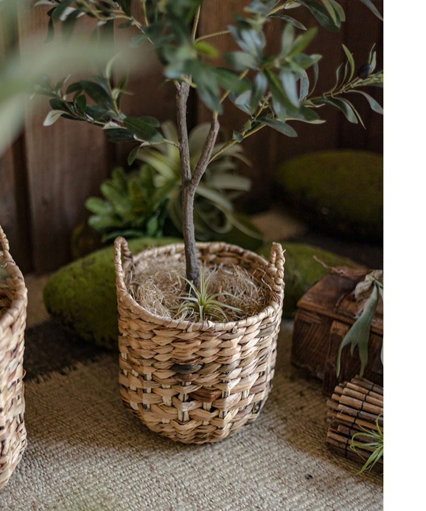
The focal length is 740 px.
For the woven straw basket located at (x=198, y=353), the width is 27.2cm.
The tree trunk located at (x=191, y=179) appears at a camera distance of 128.4cm.
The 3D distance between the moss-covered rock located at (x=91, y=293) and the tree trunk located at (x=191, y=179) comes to 43.0cm.
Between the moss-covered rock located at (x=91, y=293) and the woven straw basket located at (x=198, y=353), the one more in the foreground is the woven straw basket.
